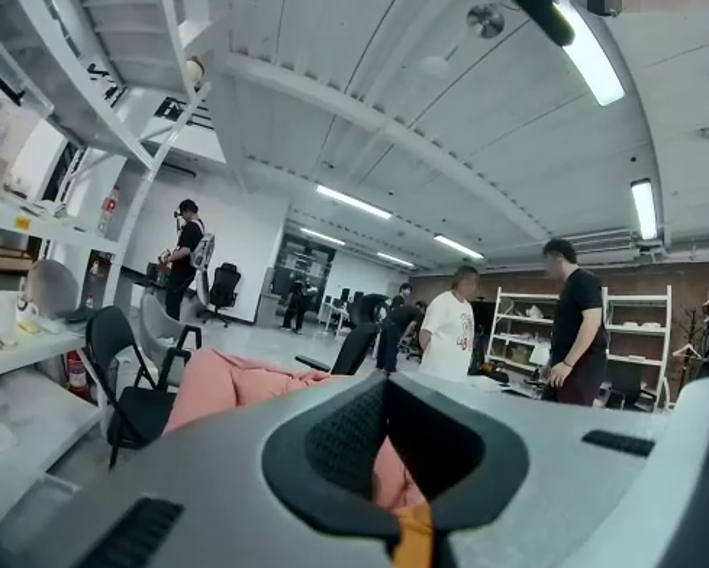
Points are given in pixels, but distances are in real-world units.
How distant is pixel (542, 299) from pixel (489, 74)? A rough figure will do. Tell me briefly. Roughly 3.7 m in a straight line.
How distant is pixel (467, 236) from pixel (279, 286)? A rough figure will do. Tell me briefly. Roughly 4.2 m in a straight line.
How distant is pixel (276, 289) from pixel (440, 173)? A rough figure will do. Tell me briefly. Roughly 4.0 m in a straight line.
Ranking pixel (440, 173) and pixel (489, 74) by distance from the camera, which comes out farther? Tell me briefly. Farther: pixel (440, 173)
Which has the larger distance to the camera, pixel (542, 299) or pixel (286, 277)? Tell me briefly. Probably pixel (286, 277).
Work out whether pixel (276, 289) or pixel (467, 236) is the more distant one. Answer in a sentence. Pixel (276, 289) is farther.
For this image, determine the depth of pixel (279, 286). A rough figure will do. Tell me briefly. Looks like 4.9 m.
